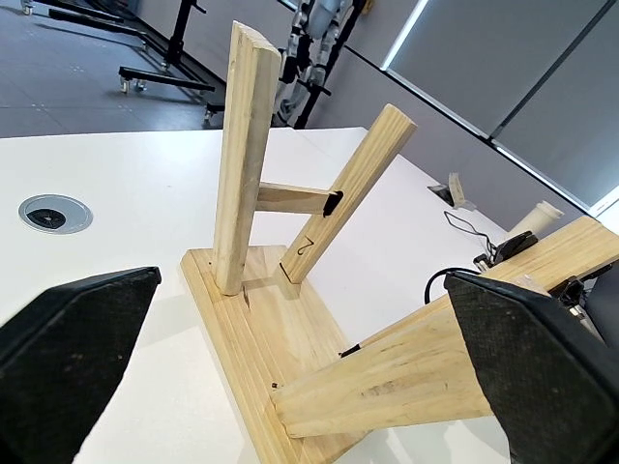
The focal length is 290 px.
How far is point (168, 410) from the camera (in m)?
0.224
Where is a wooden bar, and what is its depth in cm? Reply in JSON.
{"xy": [254, 58], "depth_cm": 16.0}
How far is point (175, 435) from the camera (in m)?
0.215
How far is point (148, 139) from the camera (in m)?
0.464
